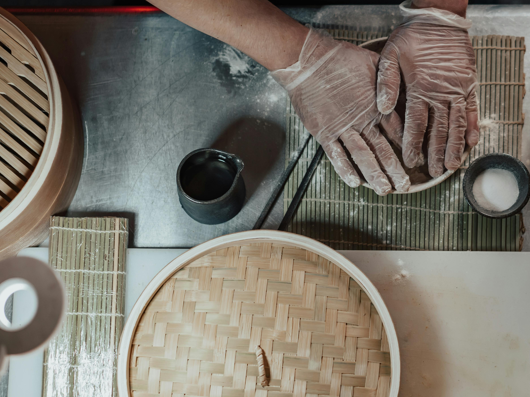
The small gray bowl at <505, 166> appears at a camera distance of 63.3 cm.
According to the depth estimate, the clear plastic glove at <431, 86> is 67.1 cm from the camera.
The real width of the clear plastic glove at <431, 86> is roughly 10.5 cm.
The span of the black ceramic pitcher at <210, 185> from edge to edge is 6.8 cm.
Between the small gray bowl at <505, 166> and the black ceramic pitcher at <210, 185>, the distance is 30.0 cm.
